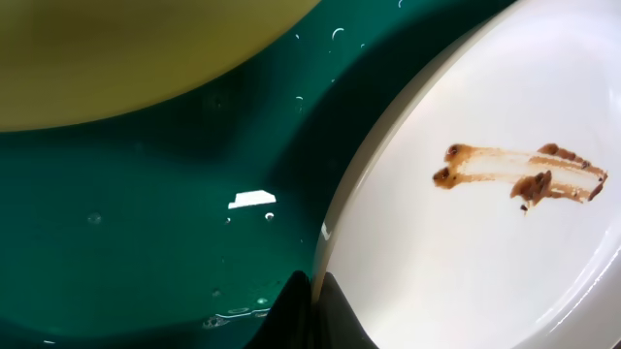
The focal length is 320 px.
**what is distance of the tray floor at (146, 213) to the camera
Round it.**
11 centimetres

**If I'm looking through this camera, how far away is the surface at (393, 271)? Round it.**
12 centimetres

**Is the surface at (113, 333) out past 7 centimetres from the camera? Answer yes or no.**
Yes

**the camera and the surface at (600, 296) less than 8 centimetres apart? Answer yes or no.**
No

